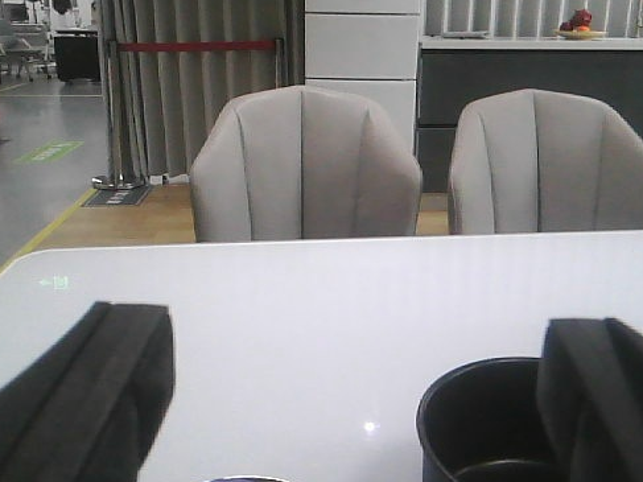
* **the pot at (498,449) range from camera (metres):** 0.487
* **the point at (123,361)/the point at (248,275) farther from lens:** point at (248,275)
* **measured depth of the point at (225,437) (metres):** 0.535
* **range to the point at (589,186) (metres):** 1.405
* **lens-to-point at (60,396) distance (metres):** 0.092
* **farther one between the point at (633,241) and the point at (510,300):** point at (633,241)
